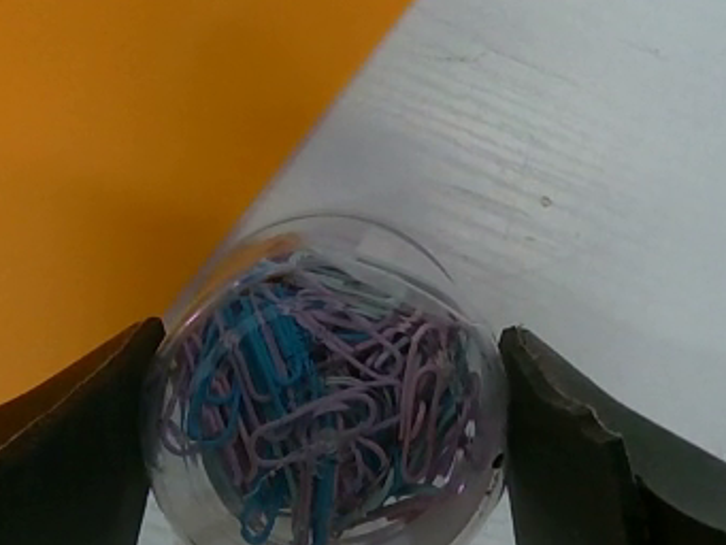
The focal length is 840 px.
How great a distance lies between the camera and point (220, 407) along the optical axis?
136 mm

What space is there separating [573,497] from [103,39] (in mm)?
123

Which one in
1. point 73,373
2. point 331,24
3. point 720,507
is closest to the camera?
point 720,507

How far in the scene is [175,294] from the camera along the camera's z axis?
0.570ft

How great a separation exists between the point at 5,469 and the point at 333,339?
6.1cm

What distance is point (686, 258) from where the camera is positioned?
0.18 metres

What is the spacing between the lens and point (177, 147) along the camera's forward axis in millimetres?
168

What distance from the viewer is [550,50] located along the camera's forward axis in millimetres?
172

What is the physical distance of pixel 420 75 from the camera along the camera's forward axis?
0.17 meters

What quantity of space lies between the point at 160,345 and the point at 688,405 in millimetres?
119

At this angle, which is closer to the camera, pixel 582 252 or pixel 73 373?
pixel 73 373

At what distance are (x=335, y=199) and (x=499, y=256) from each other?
37mm

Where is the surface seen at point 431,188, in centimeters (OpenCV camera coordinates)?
(1.4, -1.8, 17.6)

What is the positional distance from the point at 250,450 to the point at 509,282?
0.237 feet

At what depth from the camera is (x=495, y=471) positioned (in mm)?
137

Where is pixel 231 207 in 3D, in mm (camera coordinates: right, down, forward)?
(-27, -13, 172)

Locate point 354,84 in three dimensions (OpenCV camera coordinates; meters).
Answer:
(-0.002, -0.039, 0.170)

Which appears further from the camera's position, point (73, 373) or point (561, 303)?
point (561, 303)

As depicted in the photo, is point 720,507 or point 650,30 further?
point 650,30

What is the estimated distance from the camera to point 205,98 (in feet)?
0.55

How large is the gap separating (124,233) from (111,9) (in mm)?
44

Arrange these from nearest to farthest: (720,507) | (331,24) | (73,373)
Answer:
(720,507)
(73,373)
(331,24)

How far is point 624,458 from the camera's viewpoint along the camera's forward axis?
0.09 meters
